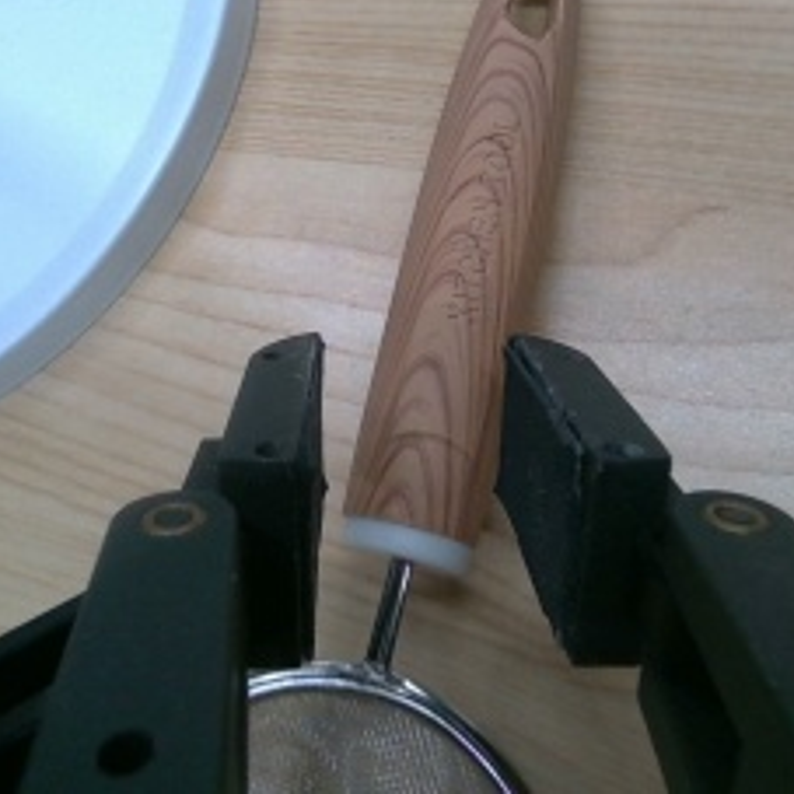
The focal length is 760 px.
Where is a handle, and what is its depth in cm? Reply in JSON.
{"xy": [417, 494], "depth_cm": 11.0}
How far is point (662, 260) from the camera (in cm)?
13.6
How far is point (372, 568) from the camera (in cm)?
13.8
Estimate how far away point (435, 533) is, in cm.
10.6
